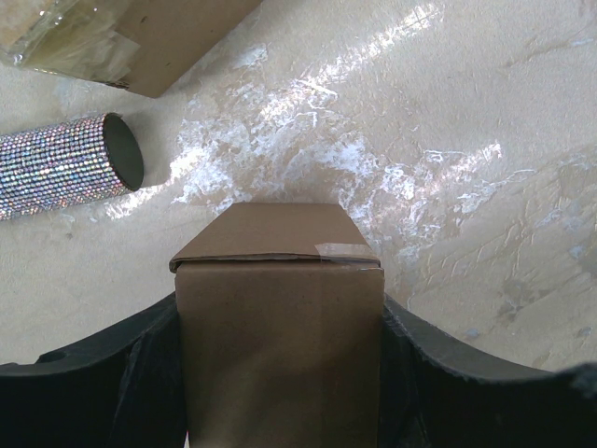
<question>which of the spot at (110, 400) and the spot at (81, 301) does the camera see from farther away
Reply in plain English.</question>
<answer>The spot at (81, 301) is further.</answer>
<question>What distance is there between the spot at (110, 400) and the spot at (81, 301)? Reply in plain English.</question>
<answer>17.4 cm</answer>
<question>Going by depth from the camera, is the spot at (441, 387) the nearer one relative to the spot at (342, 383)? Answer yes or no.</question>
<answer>yes</answer>
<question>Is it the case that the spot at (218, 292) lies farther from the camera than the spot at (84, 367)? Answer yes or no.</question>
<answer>yes</answer>
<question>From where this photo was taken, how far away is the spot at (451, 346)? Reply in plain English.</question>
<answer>About 8.2 cm.</answer>
